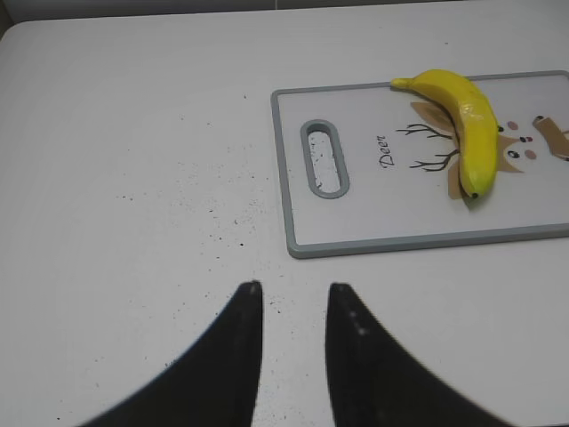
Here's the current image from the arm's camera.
(1) How far in front of the tool tip does the banana sit along the gripper's pointing direction, ignoring sideways offset, in cm? Leave out the unit.
Solution: 34.8
(2) What move in the plane at right angles to the fingers makes the tool tip face the banana head-on, in cm? Leave out the unit. Use signs: + is left and down.
Solution: [-18.0, -0.1]
